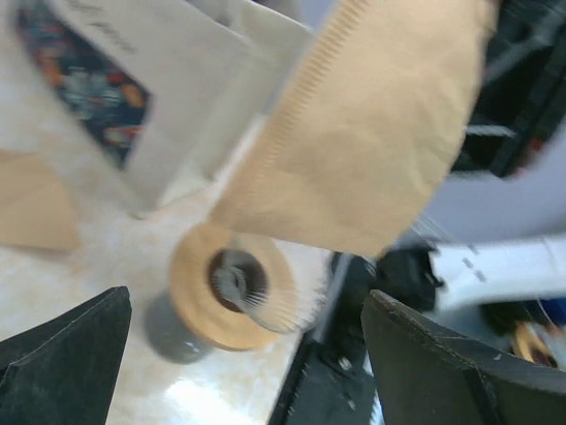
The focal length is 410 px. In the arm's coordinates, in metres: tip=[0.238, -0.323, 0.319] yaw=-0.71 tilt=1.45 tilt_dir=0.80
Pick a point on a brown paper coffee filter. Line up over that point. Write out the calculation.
Brown paper coffee filter: at (353, 152)
Spot straight below the gripper: (102, 422)
Offset right in the picture ≈ 0.023 m
Offset up in the picture ≈ 0.046 m
Picture right, in the arm's axes = (cos(yaw), sin(yaw)) = (cos(-0.71), sin(-0.71)) = (0.758, -0.652)
Picture up, in the arm's axes = (-sin(yaw), cos(yaw)) = (0.652, 0.758)
Move = offset right * picture right + offset up * picture up = 0.023 * (0.758, -0.652) + 0.046 * (0.652, 0.758) = (0.047, 0.020) m
Goal = tip + move = (0.238, -0.323) + (0.047, 0.020) = (0.285, -0.303) m
Length of the move = sqrt(0.047^2 + 0.020^2) = 0.051 m
Already lined up (within 0.02 m)? 0.051 >= 0.02, so no
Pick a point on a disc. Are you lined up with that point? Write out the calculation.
Disc: at (213, 320)
Spot straight below the gripper: (102, 422)
Offset right in the picture ≈ 0.051 m
Offset up in the picture ≈ 0.061 m
Picture right, in the arm's axes = (cos(yaw), sin(yaw)) = (cos(-0.71), sin(-0.71)) = (0.758, -0.652)
Picture up, in the arm's axes = (-sin(yaw), cos(yaw)) = (0.652, 0.758)
Move = offset right * picture right + offset up * picture up = 0.051 * (0.758, -0.652) + 0.061 * (0.652, 0.758) = (0.078, 0.013) m
Goal = tip + move = (0.238, -0.323) + (0.078, 0.013) = (0.316, -0.310) m
Length of the move = sqrt(0.078^2 + 0.013^2) = 0.079 m
Lined up (within 0.02 m)? 0.079 >= 0.02, so no
